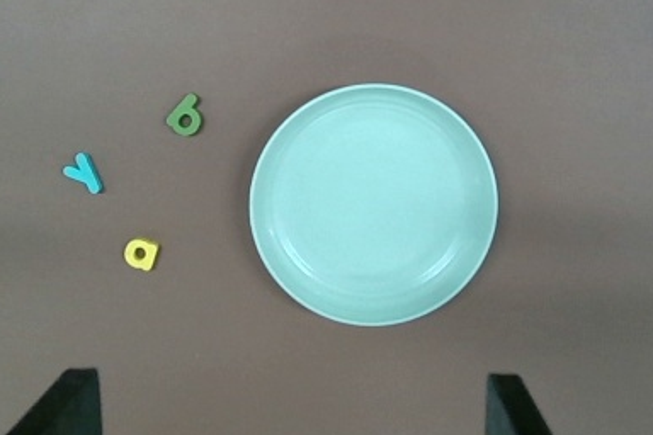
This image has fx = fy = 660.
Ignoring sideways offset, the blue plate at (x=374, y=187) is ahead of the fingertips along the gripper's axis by 0.383 m.
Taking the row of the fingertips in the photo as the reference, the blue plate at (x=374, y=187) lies above it.
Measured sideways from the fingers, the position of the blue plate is 0.041 m to the right.
